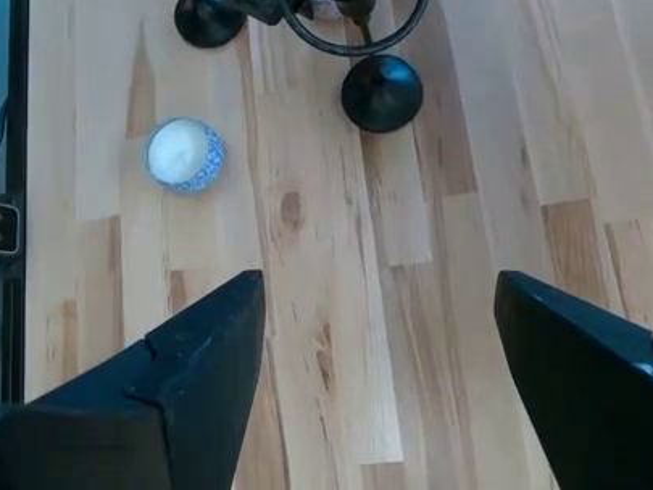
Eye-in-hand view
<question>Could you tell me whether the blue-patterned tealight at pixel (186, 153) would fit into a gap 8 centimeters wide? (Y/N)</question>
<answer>Y</answer>
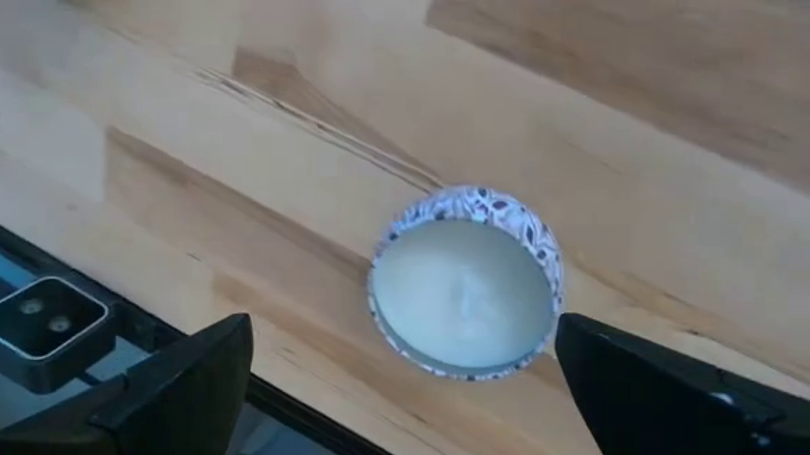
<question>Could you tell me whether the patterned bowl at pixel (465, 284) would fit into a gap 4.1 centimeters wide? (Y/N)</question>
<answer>N</answer>
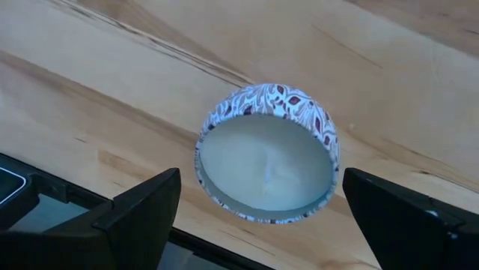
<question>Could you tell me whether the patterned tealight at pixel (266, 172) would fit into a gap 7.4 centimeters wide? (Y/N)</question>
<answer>Y</answer>
